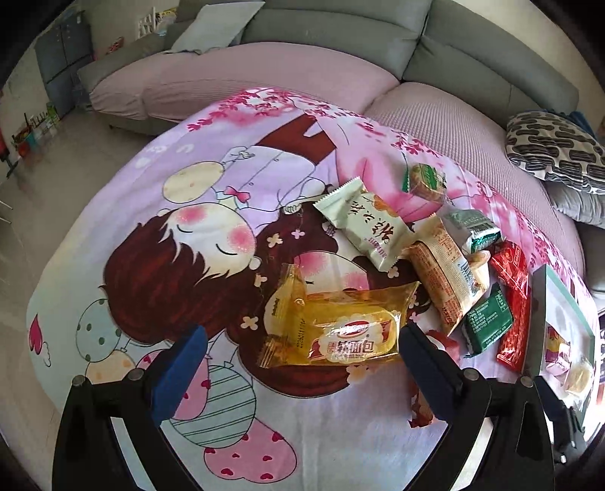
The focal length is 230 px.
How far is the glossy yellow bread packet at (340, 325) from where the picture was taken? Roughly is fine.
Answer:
Approximately 13 cm.
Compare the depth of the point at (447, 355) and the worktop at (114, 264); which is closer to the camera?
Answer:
The point at (447, 355), by the look of it.
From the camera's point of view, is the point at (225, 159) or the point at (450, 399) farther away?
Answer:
The point at (225, 159), by depth.
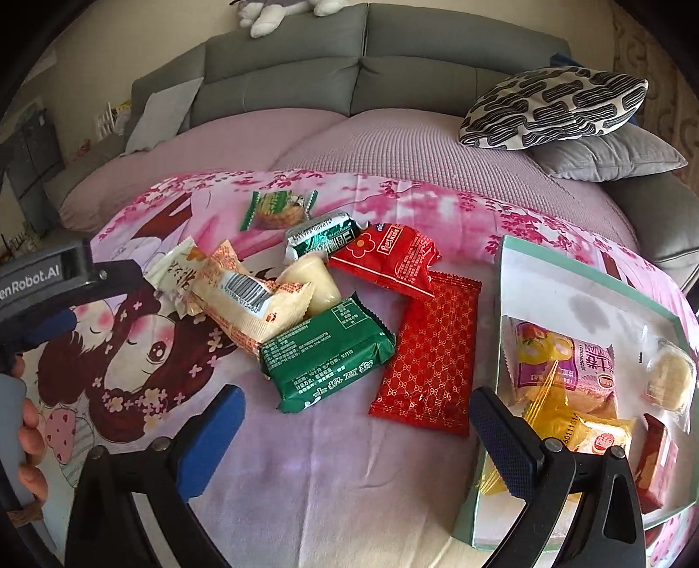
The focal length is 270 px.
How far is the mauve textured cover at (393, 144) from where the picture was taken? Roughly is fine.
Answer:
Approximately 40 cm.
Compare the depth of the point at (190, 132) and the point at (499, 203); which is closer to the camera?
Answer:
The point at (499, 203), by the look of it.
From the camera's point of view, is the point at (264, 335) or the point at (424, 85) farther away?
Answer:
The point at (424, 85), by depth.
